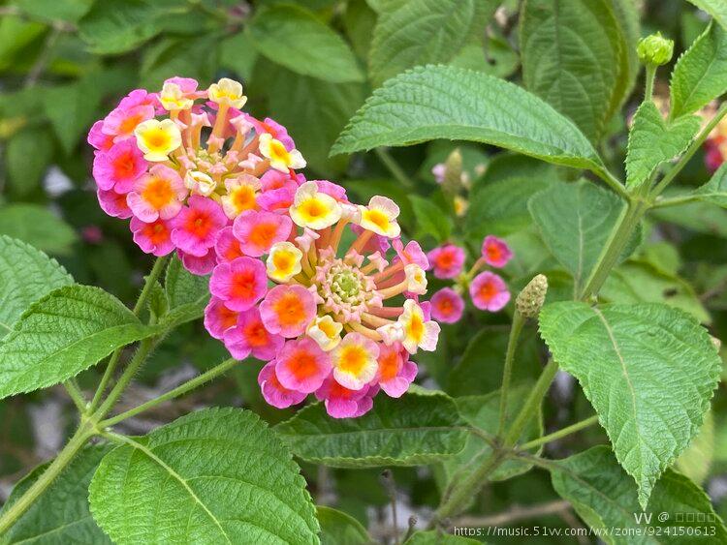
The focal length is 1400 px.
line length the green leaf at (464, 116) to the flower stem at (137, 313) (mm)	65
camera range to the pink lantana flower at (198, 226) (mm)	220
